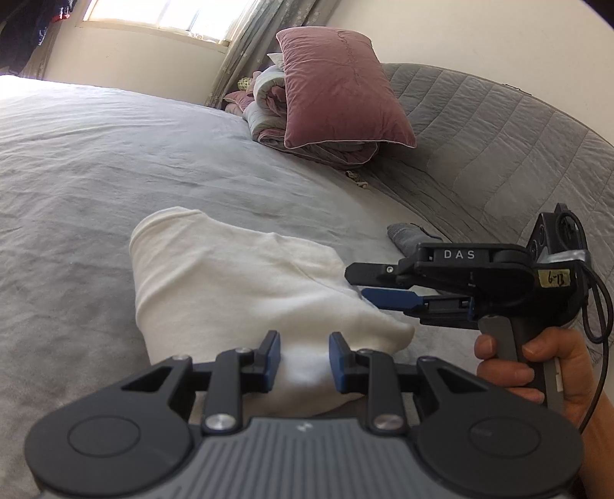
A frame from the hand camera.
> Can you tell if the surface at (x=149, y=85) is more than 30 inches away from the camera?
yes
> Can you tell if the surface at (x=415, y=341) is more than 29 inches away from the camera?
no
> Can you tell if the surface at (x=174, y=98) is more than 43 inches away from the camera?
yes
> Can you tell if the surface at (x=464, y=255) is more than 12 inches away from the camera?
no
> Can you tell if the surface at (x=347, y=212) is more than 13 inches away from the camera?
yes
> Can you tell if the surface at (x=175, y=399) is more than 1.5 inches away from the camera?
yes
